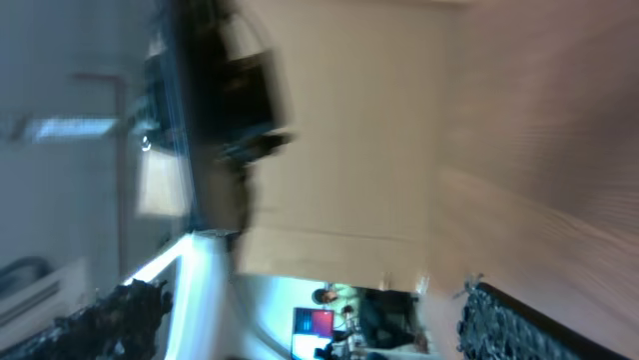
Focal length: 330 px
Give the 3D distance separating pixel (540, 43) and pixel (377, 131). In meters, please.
0.511
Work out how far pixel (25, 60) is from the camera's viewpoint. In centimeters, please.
192.6
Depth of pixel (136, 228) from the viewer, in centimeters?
278.0
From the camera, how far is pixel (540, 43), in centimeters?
41.5
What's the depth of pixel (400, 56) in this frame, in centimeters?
87.4
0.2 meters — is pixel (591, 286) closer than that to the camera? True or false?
False
